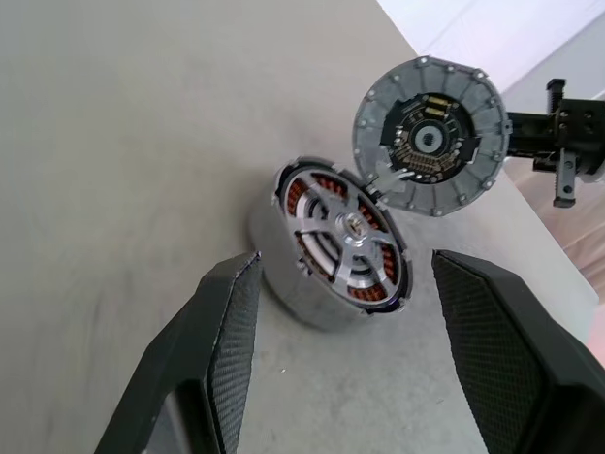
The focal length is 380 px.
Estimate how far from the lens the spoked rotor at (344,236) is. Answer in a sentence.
From the viewpoint of this photo, the spoked rotor at (344,236) is 8.0 inches away.
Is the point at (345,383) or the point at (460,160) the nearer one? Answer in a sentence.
Depth-wise, of the point at (345,383) and the point at (460,160), the nearer is the point at (345,383).
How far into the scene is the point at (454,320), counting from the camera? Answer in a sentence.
From the look of it, the point at (454,320) is 3.6 inches from the camera.
